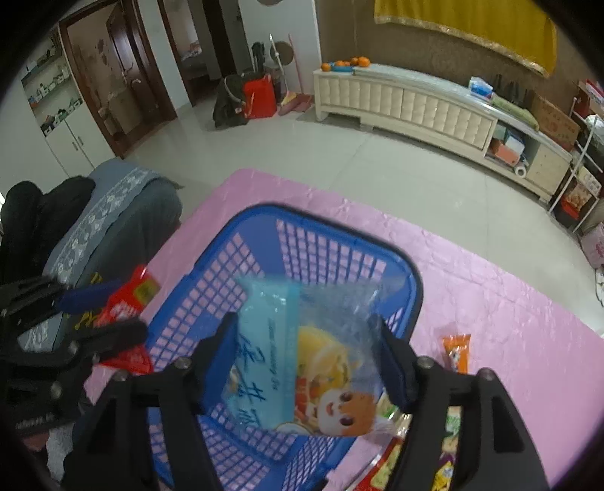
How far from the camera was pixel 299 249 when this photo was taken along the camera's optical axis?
23.2cm

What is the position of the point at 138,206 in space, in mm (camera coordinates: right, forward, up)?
(-446, 501, 137)

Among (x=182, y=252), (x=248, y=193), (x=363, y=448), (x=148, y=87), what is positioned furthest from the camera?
(x=148, y=87)

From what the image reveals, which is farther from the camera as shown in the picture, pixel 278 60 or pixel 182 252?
pixel 278 60

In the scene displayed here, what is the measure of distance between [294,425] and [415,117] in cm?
145.0

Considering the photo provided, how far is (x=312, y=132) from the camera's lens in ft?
4.343

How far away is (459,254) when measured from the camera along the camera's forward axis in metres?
0.294

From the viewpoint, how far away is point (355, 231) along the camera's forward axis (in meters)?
0.182

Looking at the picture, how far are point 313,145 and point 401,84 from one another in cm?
64.0

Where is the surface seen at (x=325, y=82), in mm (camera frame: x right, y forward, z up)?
(142, 1123, 1081)

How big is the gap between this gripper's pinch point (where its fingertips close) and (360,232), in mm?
88

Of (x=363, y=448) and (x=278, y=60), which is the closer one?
(x=363, y=448)

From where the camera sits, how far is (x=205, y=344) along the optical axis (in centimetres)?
8.5

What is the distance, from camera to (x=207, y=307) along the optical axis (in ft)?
0.693

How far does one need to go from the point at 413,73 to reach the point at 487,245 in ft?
3.469

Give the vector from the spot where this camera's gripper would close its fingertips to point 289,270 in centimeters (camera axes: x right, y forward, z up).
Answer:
(-1.7, 14.7, 2.1)

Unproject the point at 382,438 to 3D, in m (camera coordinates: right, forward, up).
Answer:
(0.089, 0.187, -0.201)

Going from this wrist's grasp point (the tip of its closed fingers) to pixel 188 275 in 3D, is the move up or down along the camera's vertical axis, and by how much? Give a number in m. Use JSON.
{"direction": "up", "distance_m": 0.021}

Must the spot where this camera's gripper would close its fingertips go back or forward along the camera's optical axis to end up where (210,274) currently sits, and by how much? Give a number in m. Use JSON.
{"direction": "forward", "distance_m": 0.071}

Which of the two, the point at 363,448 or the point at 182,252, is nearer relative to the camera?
the point at 363,448

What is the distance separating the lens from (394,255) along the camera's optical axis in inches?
6.63

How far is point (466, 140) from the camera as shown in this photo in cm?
94.8

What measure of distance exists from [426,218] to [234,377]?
98.7 centimetres

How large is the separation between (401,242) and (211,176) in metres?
1.208

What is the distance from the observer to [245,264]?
0.785 feet

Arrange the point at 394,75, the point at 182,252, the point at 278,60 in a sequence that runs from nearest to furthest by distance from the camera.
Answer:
the point at 182,252 → the point at 394,75 → the point at 278,60

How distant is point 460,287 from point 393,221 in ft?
0.477
